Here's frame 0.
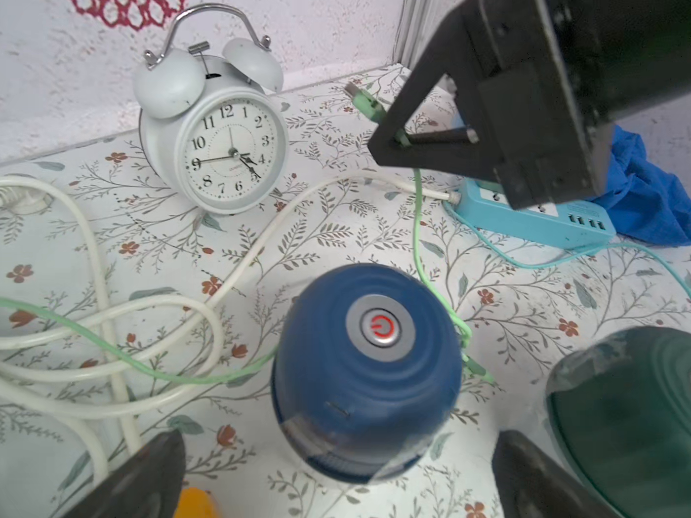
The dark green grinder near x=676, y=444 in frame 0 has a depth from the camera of 13.3 centimeters.
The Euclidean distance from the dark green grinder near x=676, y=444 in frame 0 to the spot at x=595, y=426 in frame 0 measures 2.9 centimeters.
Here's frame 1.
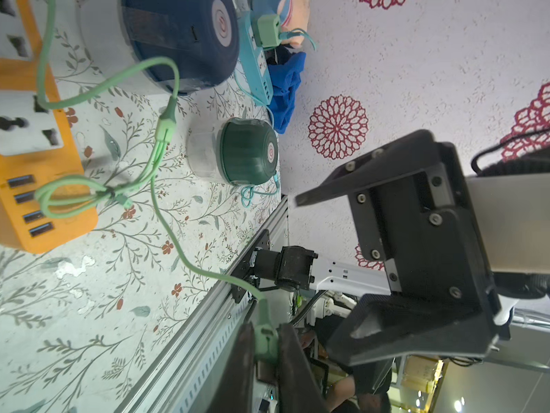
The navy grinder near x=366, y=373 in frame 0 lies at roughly 12.4 centimeters from the camera.
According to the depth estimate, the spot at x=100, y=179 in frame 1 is 20.6 centimeters from the camera.
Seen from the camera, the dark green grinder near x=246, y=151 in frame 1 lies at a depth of 28.2 centimeters.
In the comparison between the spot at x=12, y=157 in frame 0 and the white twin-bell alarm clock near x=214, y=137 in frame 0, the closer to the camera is the white twin-bell alarm clock near x=214, y=137 in frame 0.
